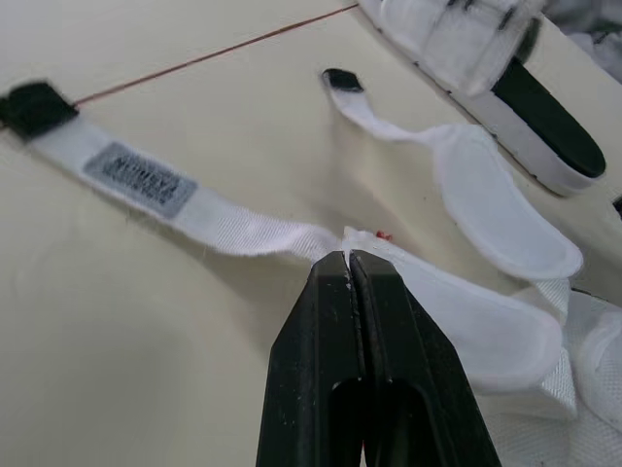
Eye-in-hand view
Q: Can you see whether the point at x=329, y=17 or the point at x=386, y=313 is farther from the camera?
A: the point at x=329, y=17
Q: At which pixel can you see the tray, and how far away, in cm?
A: no tray visible
Q: The point at x=213, y=300 — depth?
A: 13.8 cm
Q: Give a pixel on a grey label, and its distance along the optical axis in cm.
A: x=141, y=179, 14.9 cm
